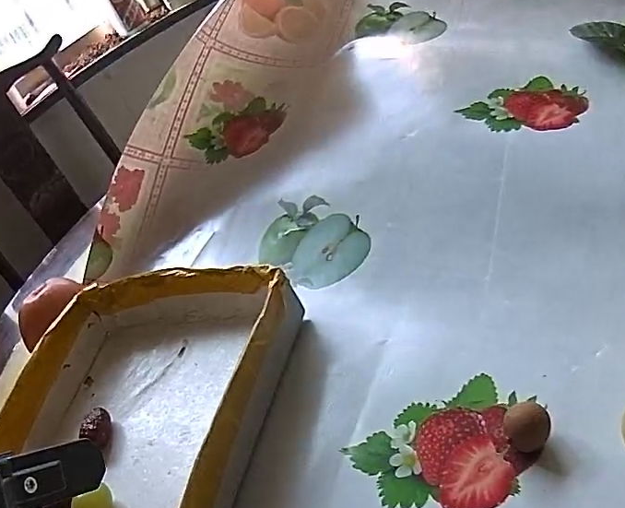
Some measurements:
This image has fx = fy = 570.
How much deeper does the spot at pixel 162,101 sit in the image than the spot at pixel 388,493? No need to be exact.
Depth difference is 27 cm.
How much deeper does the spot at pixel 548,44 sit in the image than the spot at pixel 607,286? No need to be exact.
Depth difference is 16 cm.
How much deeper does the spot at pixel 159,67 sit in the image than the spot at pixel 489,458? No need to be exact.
Depth difference is 113 cm.
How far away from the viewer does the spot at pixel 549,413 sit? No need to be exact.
Estimated at 24 cm.
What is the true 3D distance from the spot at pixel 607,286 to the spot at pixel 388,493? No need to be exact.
It comes to 16 cm.
